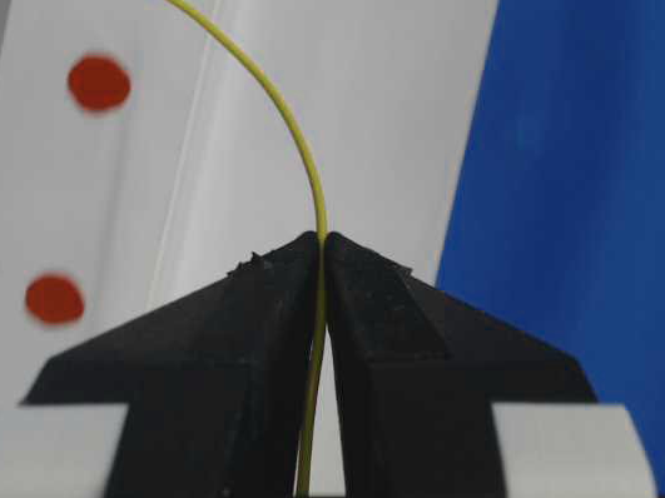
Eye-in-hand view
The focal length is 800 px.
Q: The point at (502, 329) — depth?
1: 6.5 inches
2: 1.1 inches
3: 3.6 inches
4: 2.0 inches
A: 3
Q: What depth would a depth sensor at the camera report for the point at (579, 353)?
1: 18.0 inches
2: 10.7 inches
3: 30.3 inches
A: 2
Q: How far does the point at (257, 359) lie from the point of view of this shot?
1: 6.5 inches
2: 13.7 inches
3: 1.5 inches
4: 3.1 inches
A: 4
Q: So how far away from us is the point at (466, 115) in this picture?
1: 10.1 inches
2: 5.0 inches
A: 1
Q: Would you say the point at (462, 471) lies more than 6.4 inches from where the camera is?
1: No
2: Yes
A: 1
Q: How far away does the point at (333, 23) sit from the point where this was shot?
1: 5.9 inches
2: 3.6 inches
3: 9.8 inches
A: 3
